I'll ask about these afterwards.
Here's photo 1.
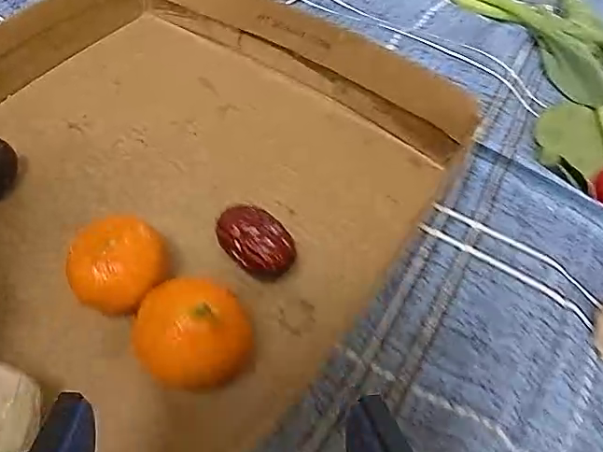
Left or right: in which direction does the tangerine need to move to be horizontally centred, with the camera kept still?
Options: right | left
right
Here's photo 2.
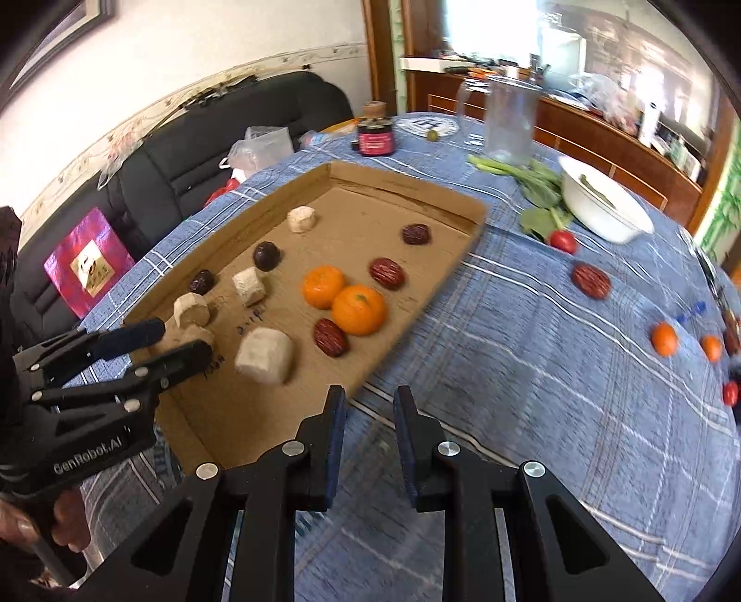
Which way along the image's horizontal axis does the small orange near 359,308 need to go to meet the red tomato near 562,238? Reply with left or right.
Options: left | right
right
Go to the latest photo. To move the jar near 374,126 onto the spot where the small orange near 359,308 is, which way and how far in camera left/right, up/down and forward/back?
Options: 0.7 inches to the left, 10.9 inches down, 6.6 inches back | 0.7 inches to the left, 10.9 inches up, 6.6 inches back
0.7 inches to the left, 10.9 inches down, 6.6 inches back
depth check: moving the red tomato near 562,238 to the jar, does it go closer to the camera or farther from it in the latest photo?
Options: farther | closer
farther
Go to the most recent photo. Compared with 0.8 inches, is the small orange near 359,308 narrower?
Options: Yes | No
No
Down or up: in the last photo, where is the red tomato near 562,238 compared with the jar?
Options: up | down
down
